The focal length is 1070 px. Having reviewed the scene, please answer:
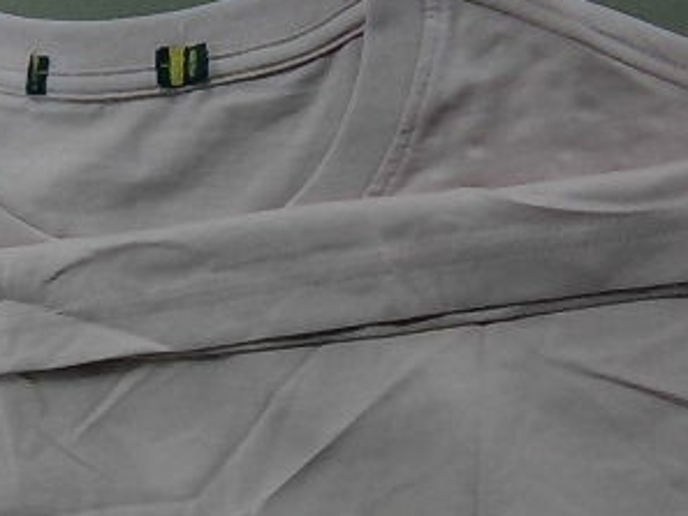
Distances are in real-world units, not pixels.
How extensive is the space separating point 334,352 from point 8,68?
14.0 cm

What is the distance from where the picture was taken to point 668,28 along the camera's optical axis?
29.3 centimetres

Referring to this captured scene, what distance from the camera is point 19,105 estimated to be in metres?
0.342

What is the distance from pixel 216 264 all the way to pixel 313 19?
77mm

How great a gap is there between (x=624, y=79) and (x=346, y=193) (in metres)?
0.081

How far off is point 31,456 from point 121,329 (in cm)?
5.3

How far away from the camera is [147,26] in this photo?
1.089 feet

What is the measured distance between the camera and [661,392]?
289mm

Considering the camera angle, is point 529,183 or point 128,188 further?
point 128,188

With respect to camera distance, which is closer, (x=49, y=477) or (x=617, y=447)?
(x=617, y=447)

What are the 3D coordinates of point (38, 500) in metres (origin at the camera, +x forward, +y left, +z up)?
(0.336, 0.099, -0.079)

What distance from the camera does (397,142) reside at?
0.311 m

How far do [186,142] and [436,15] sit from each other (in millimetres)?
83

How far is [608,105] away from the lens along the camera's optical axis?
11.63 inches

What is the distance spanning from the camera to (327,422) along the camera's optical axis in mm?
314

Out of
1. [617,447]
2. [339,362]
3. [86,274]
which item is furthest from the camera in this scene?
[86,274]

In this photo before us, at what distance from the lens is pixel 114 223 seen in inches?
13.14

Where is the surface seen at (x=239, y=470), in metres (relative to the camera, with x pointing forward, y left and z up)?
(0.320, 0.032, -0.065)

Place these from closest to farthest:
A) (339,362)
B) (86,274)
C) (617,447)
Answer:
(617,447) → (339,362) → (86,274)

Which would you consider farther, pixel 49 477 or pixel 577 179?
pixel 49 477

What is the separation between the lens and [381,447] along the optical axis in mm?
309

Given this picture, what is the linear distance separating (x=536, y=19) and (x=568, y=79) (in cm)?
1.9

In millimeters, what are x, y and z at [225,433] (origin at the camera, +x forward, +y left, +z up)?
(322, 36, -54)
